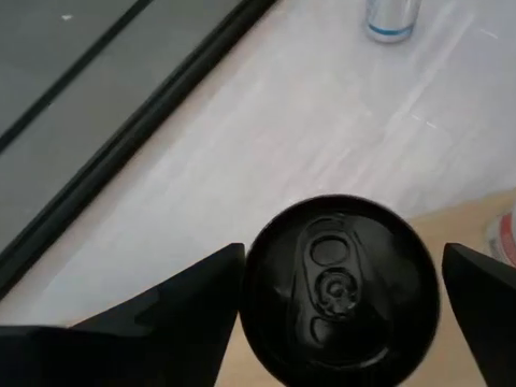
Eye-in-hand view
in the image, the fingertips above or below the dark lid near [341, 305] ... Above.
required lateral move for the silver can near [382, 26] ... Right.
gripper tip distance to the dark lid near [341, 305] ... 2.0 centimeters.
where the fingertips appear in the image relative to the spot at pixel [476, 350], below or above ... Above.
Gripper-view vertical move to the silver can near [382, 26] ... Up.
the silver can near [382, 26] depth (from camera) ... 33.6 centimeters.
